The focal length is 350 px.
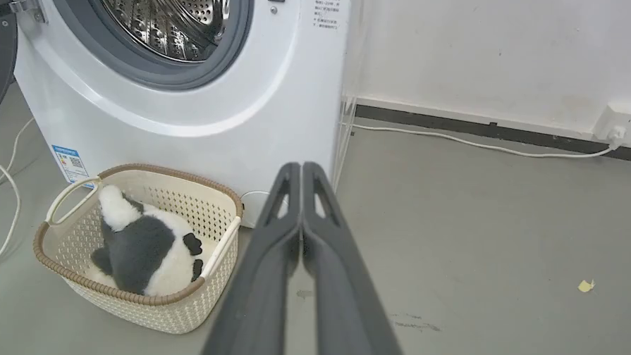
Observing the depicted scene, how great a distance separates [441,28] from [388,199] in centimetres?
45.3

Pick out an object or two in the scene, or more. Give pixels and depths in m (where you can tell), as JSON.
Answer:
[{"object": "cream basket", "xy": [63, 254]}, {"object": "white washing machine", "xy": [238, 114], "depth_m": 0.533}]

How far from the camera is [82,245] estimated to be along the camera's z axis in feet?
1.97

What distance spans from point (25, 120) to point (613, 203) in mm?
1641

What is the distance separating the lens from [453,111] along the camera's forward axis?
997 mm

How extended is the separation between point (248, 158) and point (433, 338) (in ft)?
1.41

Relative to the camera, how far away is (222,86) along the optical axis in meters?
0.51

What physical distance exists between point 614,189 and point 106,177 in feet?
3.84

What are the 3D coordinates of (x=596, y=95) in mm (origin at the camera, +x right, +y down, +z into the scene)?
(718, -210, 892)

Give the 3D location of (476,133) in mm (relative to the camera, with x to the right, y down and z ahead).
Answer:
(468, -130, 1023)

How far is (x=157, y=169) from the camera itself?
63.2 centimetres

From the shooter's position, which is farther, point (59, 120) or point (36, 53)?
point (59, 120)

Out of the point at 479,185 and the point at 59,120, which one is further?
the point at 479,185

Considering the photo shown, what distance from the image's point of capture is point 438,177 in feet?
2.94

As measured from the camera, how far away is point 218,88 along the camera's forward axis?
0.52 meters

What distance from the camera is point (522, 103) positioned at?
94.4 centimetres

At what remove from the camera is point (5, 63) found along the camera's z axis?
48.1 cm

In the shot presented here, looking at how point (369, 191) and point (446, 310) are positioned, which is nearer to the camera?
point (446, 310)
